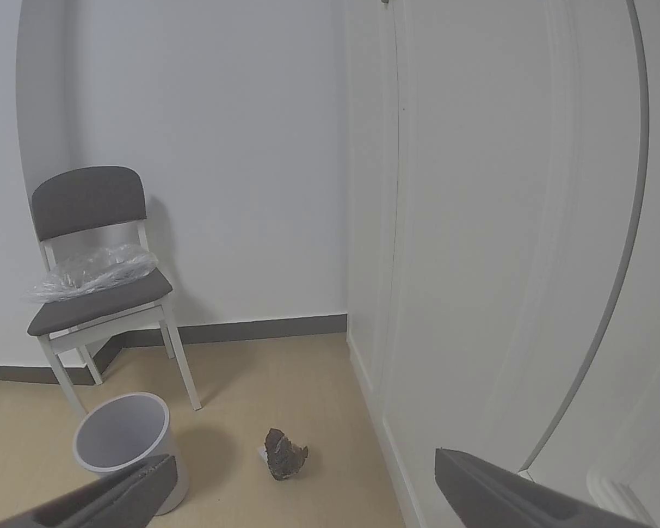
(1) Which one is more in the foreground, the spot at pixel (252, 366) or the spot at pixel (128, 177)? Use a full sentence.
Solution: Between the spot at pixel (252, 366) and the spot at pixel (128, 177), the one more in the foreground is the spot at pixel (128, 177).
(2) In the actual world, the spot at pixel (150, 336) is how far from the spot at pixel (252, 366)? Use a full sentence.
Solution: The Euclidean distance from the spot at pixel (150, 336) to the spot at pixel (252, 366) measures 53.6 cm.
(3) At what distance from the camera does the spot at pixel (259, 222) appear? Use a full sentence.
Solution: Looking through the camera, the spot at pixel (259, 222) is about 107.6 cm away.
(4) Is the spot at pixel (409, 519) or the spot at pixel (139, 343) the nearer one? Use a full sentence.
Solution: The spot at pixel (409, 519) and the spot at pixel (139, 343) differ in depth, and the closer of them is the spot at pixel (409, 519).
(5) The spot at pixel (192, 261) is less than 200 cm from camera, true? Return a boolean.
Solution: True
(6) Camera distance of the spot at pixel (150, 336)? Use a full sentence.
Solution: From where the picture was taken, the spot at pixel (150, 336) is about 110.5 cm away.
